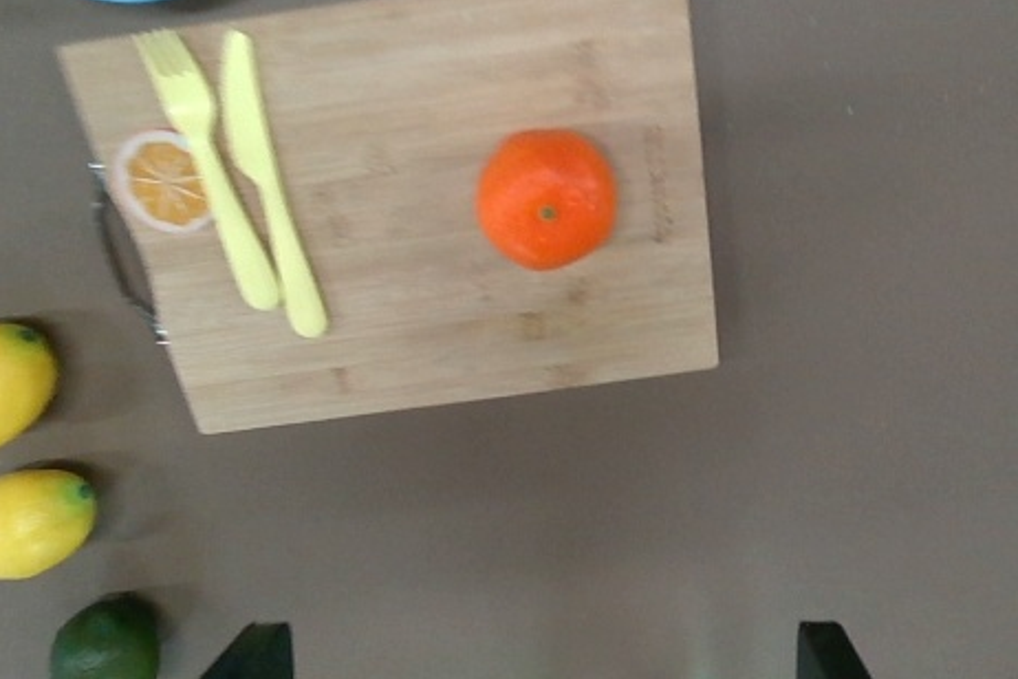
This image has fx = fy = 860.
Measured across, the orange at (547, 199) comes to 7.1 cm.
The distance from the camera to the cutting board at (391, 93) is 45.9 cm.
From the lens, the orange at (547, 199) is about 42.7 cm away.
